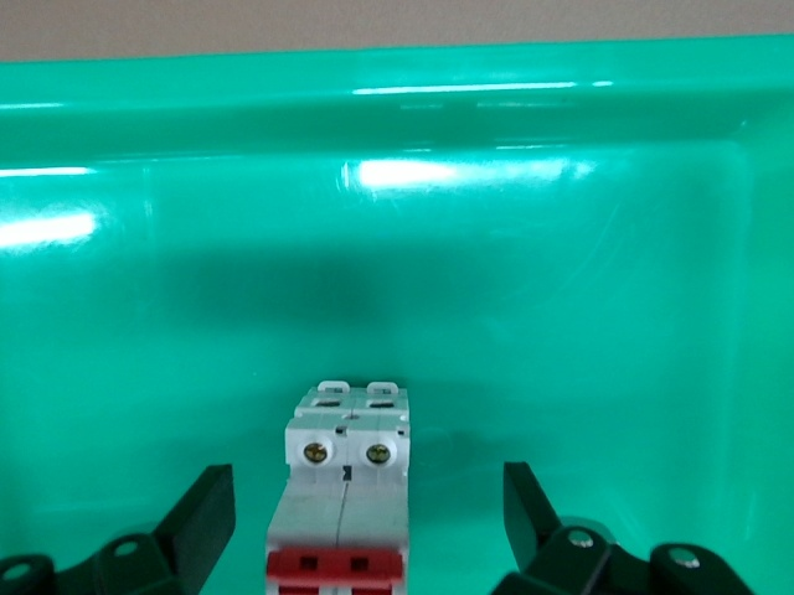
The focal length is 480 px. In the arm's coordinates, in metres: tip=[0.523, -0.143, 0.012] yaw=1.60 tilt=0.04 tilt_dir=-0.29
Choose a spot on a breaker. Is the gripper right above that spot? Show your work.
Breaker: at (344, 497)
Spot straight below the gripper: (368, 474)
Error right in the picture ≈ -0.005 m
Error up in the picture ≈ 0.011 m (as if seen from straight overhead; perspective puts the point's pixel below the landing spot)
Picture right, in the arm's axes = (cos(yaw), sin(yaw)) = (cos(1.60), sin(1.60)) = (-0.029, 1.000)
Picture up, in the arm's axes = (-sin(yaw), cos(yaw)) = (-1.000, -0.029)
Move = error right × picture right + error up × picture up = -0.005 × (-0.029, 1.000) + 0.011 × (-1.000, -0.029) = (-0.011, -0.005) m
Target = tip + move = (0.523, -0.143) + (-0.011, -0.005) = (0.512, -0.148) m
Distance to move = √((-0.011)² + (-0.005)²) = 0.012 m
Lined up (within 0.02 m)? 0.012 < 0.02, so yes
